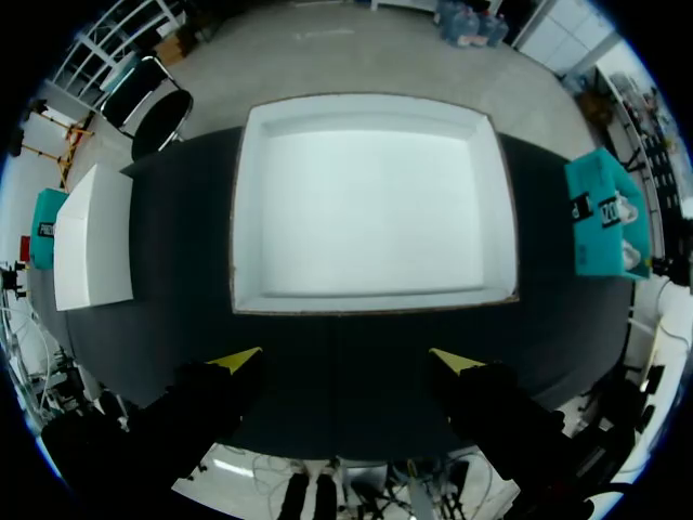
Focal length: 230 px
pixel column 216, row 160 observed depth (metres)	0.351
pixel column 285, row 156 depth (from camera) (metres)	0.351
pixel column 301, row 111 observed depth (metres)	0.279
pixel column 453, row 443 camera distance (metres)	0.350
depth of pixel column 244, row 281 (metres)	0.275
